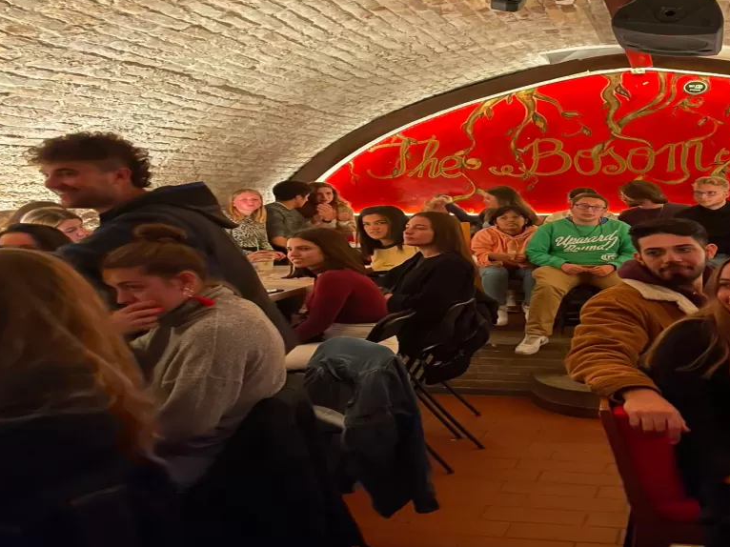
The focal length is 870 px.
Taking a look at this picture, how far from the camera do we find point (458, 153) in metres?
9.70

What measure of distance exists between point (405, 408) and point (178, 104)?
14.8 ft

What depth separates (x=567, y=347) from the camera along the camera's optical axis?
5.70m

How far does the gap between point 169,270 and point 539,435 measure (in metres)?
2.77

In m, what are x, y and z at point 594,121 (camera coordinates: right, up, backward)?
(2.49, 1.66, -9.20)

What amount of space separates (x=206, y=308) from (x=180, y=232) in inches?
16.5

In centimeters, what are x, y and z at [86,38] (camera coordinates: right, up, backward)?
(-157, 134, -503)

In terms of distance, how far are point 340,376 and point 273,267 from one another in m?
3.01

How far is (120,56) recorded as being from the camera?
5414mm

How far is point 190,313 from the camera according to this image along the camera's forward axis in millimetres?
2264

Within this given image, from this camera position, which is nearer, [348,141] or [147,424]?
[147,424]

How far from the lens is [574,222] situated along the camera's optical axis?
5876 mm

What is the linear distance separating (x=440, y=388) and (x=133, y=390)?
4.05 m

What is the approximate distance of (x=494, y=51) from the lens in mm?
7928

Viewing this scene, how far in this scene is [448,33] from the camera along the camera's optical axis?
6.90m

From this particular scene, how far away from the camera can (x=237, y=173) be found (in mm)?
8604

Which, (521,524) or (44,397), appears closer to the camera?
(44,397)

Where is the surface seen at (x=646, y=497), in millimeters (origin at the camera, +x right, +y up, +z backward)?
(655, -523, -1989)

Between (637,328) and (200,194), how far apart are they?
57.7 inches

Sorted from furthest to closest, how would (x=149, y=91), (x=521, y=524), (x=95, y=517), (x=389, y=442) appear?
(x=149, y=91) → (x=521, y=524) → (x=389, y=442) → (x=95, y=517)

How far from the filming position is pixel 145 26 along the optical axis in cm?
513

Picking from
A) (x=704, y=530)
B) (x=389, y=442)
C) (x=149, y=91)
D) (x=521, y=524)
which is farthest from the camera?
(x=149, y=91)

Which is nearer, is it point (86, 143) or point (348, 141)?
point (86, 143)
